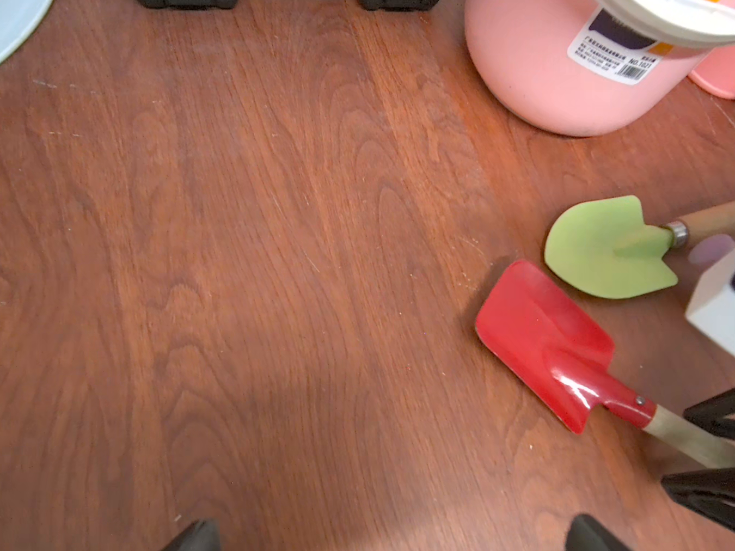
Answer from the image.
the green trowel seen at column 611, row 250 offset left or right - Right 0.156 m
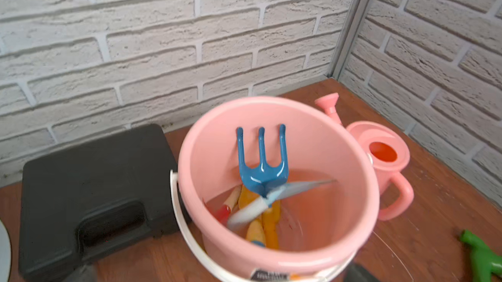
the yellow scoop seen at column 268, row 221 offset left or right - Right 0.071 m
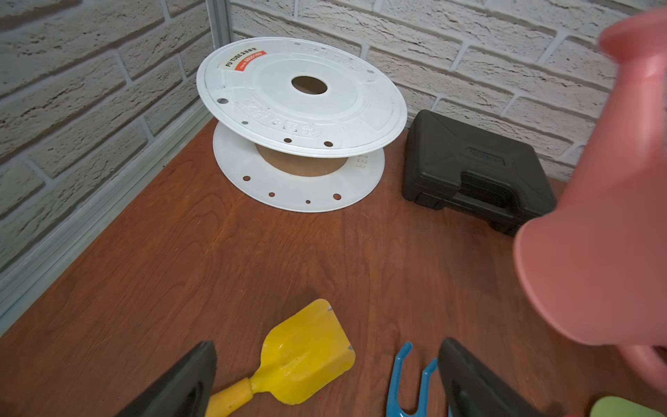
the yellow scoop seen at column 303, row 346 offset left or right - Left 0.027 m
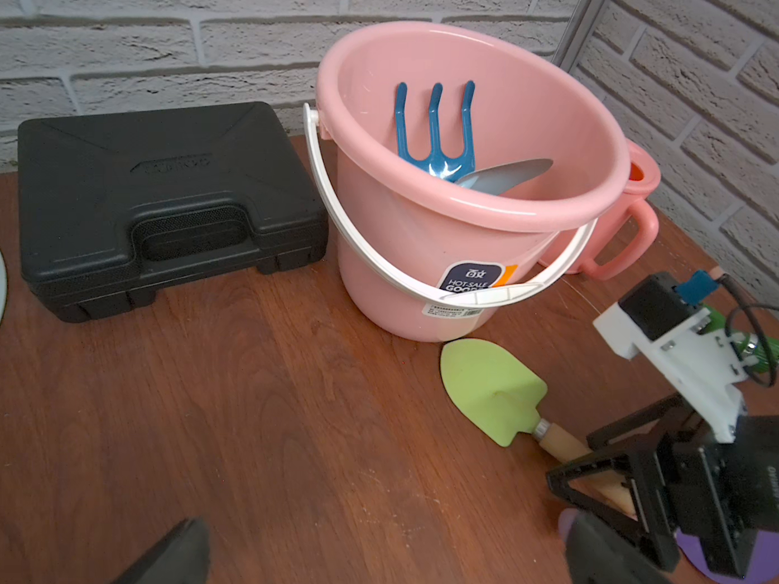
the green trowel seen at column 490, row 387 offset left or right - Right 0.093 m
